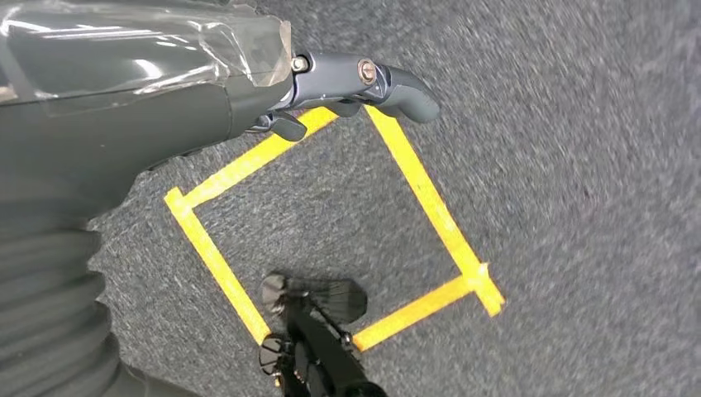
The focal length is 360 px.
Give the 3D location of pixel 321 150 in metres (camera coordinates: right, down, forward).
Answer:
(-0.048, -0.073, 0.573)

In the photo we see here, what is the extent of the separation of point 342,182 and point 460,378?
40.8 centimetres

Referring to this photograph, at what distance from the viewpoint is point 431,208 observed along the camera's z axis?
0.595 metres

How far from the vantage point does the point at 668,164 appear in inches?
24.11

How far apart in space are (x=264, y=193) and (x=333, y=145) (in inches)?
5.28

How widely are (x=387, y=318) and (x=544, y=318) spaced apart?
282 mm

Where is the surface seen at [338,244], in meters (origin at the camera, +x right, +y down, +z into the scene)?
(-0.021, 0.080, 0.592)

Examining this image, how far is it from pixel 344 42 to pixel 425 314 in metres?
0.469

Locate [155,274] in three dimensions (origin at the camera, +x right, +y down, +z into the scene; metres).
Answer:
(-0.320, 0.128, 0.581)

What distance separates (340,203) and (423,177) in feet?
0.471

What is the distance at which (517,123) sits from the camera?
1.927 ft

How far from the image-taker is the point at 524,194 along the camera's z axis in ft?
1.974

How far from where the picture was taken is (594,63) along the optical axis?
1.923 ft

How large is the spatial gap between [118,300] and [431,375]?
1.790 feet

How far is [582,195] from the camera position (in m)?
0.608

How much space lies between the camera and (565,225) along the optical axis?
24.11 inches

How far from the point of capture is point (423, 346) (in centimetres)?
62.0

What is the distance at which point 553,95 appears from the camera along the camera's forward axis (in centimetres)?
58.7
